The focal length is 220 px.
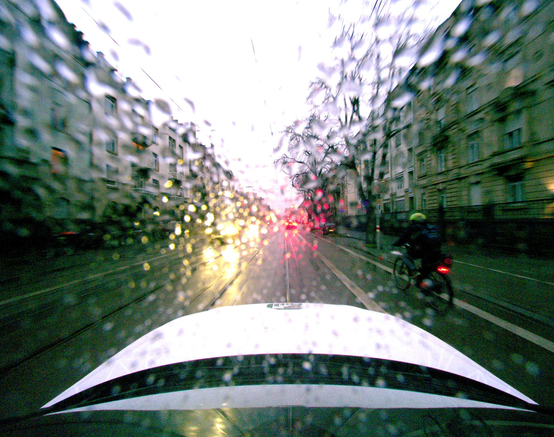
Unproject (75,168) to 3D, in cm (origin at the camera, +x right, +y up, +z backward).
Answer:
(-1655, 408, -1853)

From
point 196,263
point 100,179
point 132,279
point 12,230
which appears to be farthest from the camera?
point 100,179

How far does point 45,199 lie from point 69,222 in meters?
1.94

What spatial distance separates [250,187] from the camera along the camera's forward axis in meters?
46.8

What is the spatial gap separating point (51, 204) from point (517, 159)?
29.4m

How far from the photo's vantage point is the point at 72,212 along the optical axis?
18.1 m

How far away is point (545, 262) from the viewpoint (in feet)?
21.4

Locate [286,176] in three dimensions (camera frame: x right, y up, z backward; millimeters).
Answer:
(1376, 6179, -32834)

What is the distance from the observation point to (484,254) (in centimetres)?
822

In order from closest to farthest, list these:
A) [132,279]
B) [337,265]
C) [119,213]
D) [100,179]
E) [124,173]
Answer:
[132,279] → [337,265] → [119,213] → [100,179] → [124,173]

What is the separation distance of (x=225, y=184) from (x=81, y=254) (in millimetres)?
50286

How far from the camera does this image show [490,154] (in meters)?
15.1

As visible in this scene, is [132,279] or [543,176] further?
[543,176]

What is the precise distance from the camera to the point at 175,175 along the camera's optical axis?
3264cm

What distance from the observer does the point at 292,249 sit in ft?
38.1

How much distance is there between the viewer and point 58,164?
19.7 metres

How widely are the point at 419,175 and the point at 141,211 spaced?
1262 inches

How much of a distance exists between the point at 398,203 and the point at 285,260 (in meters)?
25.9

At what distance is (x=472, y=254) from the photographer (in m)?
8.35

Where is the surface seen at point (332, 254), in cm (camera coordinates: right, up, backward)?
(251, -162, -988)

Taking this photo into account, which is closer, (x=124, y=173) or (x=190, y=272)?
(x=190, y=272)

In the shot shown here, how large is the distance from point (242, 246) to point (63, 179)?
15649 millimetres

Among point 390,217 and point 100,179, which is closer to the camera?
point 390,217
